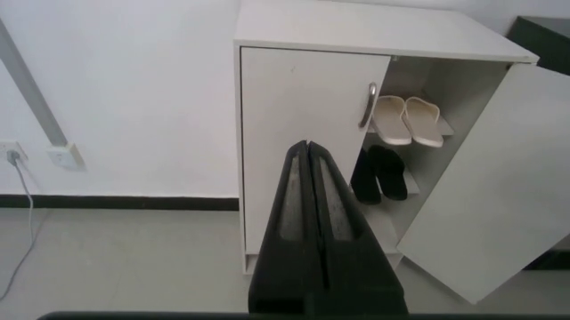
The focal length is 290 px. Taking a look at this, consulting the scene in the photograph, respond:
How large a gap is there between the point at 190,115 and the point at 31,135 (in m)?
0.466

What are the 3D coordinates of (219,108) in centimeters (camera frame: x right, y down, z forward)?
(-17.6, -14.8, 80.0)

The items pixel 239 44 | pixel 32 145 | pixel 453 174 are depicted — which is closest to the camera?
pixel 239 44

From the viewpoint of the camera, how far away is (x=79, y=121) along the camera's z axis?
80.6 centimetres

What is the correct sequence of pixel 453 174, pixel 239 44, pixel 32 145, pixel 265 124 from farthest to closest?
1. pixel 32 145
2. pixel 453 174
3. pixel 265 124
4. pixel 239 44

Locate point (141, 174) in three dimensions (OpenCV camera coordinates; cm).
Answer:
(-46.3, 3.8, 94.6)

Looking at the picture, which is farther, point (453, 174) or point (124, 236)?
point (124, 236)

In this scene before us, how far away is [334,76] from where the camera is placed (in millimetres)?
467

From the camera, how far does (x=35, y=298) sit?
2.740 ft

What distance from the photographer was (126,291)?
0.862m

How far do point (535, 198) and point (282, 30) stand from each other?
58.2 cm

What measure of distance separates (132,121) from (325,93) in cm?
59.1

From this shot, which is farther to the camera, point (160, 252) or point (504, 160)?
point (160, 252)

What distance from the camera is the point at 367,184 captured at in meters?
0.785

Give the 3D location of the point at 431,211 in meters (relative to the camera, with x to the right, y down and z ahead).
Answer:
(0.372, 0.122, 0.734)

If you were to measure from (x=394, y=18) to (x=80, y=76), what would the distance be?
74.1 centimetres

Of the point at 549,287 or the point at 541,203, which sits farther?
the point at 549,287

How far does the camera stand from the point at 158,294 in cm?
86.3

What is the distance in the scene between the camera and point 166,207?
1.040 meters

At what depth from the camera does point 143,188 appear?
99.0cm

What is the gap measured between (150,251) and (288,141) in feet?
2.241

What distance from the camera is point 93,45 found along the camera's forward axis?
0.678 m

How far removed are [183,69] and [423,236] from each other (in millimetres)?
768
